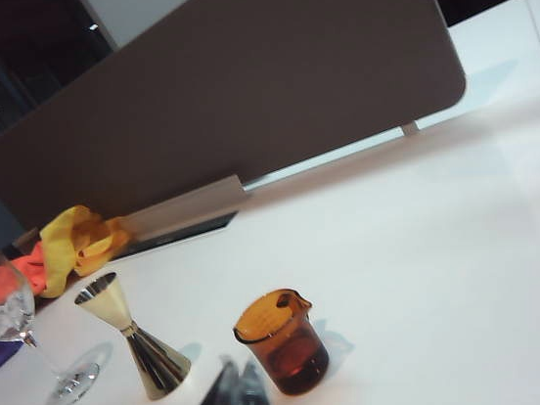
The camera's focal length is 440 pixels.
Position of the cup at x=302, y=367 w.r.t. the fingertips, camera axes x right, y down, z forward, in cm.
(2.4, 9.3, 24.6)
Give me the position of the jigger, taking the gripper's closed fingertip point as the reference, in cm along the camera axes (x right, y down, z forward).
(-10.9, 13.0, 34.4)
